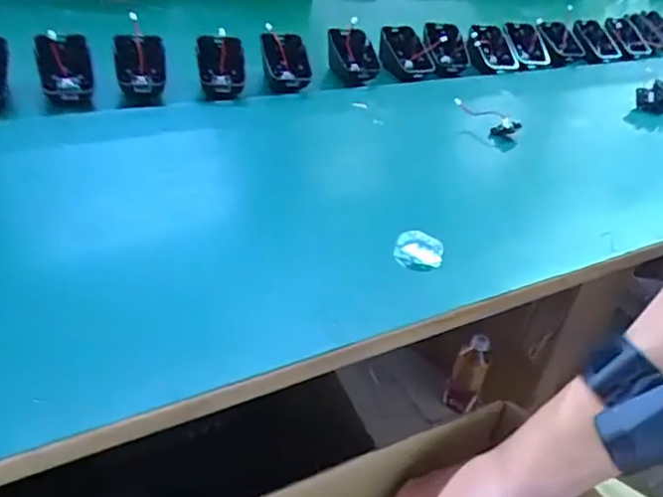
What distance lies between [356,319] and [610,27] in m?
0.535

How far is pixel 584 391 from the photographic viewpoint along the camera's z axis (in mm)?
354

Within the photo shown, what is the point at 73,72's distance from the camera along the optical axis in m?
0.525

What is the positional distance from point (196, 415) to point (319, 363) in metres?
0.066

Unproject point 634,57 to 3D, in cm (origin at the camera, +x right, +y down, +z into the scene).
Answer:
(40.5, -25.6, 79.4)

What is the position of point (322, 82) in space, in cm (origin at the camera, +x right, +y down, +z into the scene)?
(-0.9, -16.4, 59.0)

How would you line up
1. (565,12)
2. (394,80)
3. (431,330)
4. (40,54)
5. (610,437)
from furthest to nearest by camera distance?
(565,12) → (394,80) → (40,54) → (431,330) → (610,437)

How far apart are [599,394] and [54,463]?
0.287 metres

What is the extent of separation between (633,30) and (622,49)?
0.058 meters

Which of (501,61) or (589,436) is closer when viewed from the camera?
(589,436)

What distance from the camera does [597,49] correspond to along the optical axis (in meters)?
0.795

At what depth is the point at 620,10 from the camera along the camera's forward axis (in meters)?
1.360

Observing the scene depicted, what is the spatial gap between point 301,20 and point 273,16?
0.059 meters

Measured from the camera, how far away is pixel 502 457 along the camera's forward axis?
0.364 meters

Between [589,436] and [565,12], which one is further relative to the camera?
[565,12]

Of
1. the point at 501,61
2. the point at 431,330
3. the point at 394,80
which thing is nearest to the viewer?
the point at 431,330

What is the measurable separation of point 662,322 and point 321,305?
0.433 metres

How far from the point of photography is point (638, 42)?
0.811 metres

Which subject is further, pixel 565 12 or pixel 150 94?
pixel 565 12

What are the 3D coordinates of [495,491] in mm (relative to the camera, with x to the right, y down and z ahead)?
(98, 146, 356)

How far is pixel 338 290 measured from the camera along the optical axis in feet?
2.349

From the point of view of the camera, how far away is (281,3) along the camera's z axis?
1003mm

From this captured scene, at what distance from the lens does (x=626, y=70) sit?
75.8 centimetres
